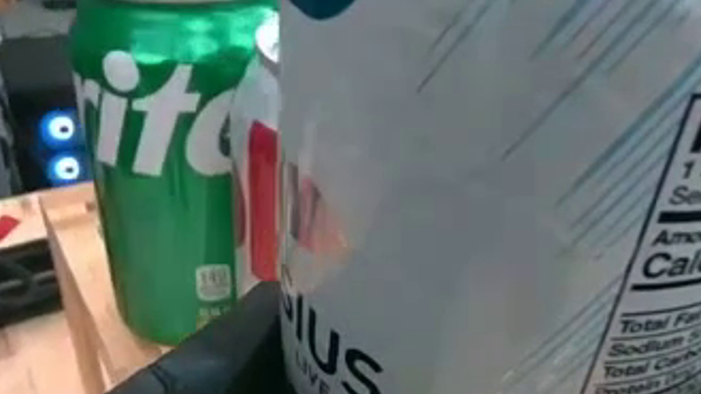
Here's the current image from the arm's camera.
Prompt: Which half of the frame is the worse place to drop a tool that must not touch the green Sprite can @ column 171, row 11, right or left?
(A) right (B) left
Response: (B)

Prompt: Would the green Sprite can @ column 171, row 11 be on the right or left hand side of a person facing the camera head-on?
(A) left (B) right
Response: (B)

